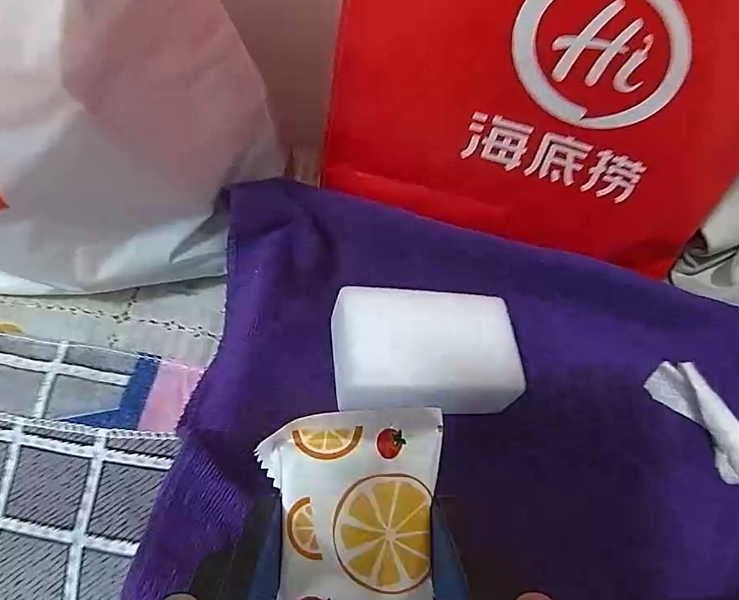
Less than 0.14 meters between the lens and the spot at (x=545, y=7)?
No
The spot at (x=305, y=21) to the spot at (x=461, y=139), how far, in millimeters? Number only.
131
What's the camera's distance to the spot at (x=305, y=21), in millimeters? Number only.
277
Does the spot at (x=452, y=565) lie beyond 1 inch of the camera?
Yes
